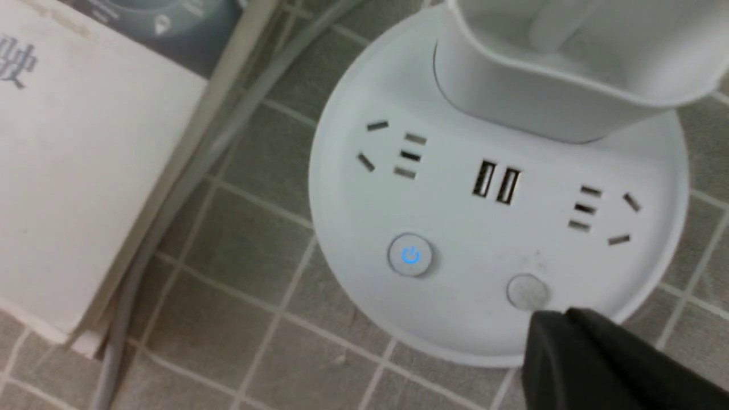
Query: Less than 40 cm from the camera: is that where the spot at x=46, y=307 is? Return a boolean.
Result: True
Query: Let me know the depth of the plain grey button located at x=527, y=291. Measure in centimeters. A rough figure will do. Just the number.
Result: 18
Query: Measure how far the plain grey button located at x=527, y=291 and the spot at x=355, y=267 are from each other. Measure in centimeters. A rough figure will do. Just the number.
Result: 6
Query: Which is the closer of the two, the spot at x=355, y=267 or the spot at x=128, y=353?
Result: spot at x=355, y=267
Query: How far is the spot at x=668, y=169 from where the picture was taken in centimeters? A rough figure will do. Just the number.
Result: 18
